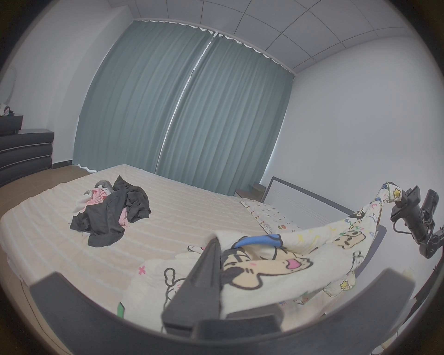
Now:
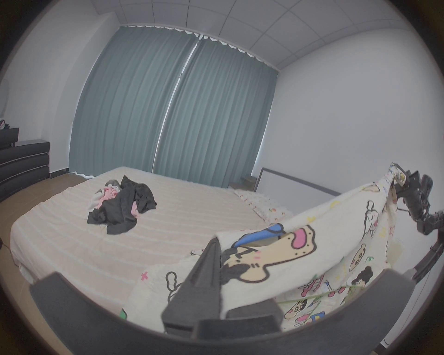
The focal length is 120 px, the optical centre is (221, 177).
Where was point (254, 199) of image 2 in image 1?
[261, 212]
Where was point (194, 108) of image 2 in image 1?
[204, 108]
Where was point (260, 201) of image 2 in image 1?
[268, 215]
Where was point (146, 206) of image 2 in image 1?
[138, 214]
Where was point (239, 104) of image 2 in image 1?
[252, 107]
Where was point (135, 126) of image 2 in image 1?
[141, 123]
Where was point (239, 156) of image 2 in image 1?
[248, 162]
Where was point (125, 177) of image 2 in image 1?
[119, 178]
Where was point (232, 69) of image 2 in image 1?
[246, 70]
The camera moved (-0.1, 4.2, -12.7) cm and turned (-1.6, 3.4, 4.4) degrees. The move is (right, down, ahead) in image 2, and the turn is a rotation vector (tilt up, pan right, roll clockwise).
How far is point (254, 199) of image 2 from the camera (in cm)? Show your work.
In image 1: (261, 212)
Lens distortion: small
Without the rotation = (261, 212) rotated by (1.6, -3.4, -4.4) degrees = (255, 205)
Disparity in y = 205 - 199 = 6 px, too small to triangulate
Depth by eye ≈ 130.0 cm
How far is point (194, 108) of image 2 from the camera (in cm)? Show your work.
In image 1: (204, 108)
Lens distortion: too large to triangulate
Depth by eye ≈ 163.3 cm
